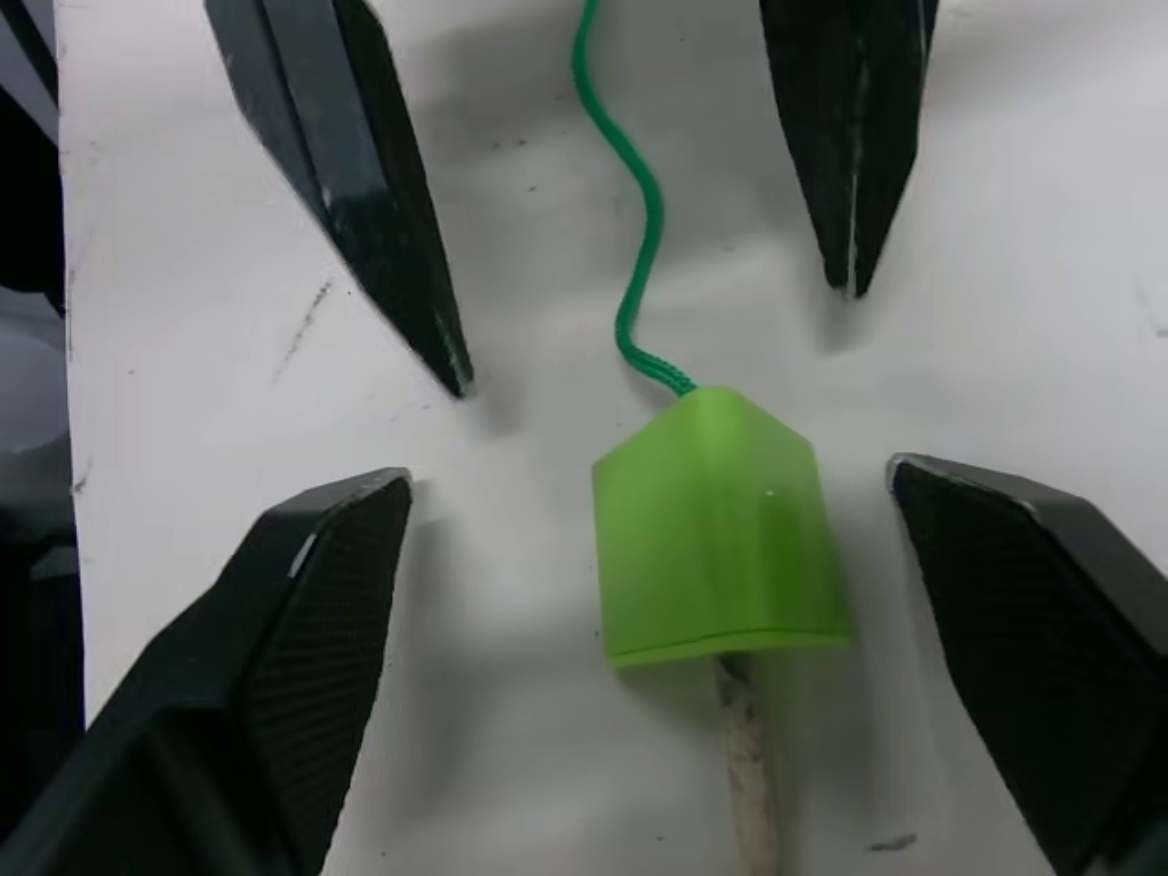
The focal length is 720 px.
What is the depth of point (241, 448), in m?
0.114
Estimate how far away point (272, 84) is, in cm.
7.7
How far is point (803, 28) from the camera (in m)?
0.090
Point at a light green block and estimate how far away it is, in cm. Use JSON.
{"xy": [716, 548], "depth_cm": 7.6}
